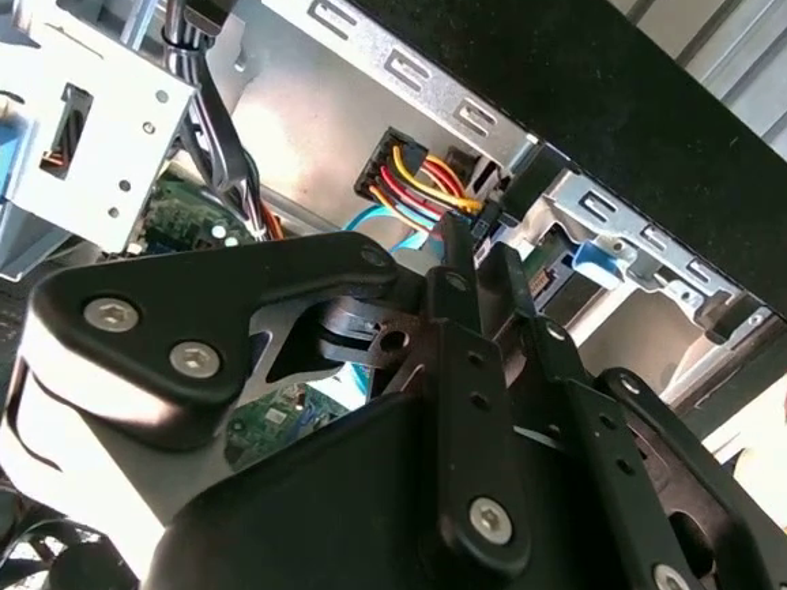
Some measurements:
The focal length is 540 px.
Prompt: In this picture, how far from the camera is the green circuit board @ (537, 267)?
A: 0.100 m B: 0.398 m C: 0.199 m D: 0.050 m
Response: C

